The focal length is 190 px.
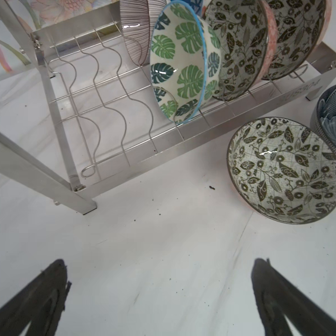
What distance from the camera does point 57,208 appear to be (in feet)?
0.842

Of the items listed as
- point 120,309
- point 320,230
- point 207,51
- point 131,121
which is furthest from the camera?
point 131,121

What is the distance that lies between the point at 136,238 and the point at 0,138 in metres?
0.174

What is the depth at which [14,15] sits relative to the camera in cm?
25.4

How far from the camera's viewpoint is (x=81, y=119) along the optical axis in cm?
31.0

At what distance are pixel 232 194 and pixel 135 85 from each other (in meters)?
0.236

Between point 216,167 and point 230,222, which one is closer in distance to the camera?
point 230,222

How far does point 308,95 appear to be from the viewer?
1.014ft

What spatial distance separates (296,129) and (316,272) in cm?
15.4

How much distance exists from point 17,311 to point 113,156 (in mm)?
208

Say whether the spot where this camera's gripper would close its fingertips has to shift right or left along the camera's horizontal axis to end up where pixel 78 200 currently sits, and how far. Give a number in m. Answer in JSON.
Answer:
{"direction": "left", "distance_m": 0.098}

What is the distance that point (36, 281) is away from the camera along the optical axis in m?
0.076

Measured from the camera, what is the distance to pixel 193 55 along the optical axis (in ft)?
0.827

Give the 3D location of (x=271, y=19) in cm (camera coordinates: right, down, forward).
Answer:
(10.8, -14.5, 19.8)

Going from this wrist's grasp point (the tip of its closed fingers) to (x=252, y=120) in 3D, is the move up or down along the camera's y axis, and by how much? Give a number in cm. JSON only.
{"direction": "up", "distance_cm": 10.6}

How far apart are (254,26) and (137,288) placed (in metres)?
0.336

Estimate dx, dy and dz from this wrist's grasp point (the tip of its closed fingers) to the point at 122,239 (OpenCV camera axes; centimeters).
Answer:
(-5.4, 3.6, 14.4)

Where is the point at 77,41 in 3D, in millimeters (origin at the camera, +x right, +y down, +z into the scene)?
(-168, -219, 335)

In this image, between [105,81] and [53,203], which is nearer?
[53,203]

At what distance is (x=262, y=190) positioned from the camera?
250 mm

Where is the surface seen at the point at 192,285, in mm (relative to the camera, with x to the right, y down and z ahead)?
(27, 125, 220)

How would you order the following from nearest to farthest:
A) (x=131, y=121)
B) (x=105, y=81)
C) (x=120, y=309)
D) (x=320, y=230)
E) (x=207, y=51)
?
(x=207, y=51) < (x=120, y=309) < (x=320, y=230) < (x=131, y=121) < (x=105, y=81)

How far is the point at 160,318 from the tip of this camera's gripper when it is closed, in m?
0.156

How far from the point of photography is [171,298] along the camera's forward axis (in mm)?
216

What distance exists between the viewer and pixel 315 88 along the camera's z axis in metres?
0.266

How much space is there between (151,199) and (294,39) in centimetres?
29.4

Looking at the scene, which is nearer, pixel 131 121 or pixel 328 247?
pixel 328 247
